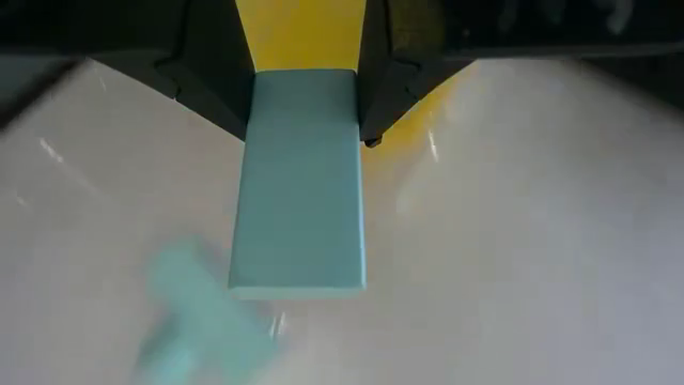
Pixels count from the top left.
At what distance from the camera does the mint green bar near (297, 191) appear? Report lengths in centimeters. 8.1
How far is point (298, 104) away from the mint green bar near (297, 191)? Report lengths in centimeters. 2.5
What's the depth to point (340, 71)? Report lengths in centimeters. 9.4
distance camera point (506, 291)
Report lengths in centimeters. 20.5
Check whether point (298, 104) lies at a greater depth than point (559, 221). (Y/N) N
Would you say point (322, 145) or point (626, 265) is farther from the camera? point (626, 265)
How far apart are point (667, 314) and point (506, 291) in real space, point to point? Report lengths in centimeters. 9.0
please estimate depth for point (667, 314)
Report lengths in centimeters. 19.7
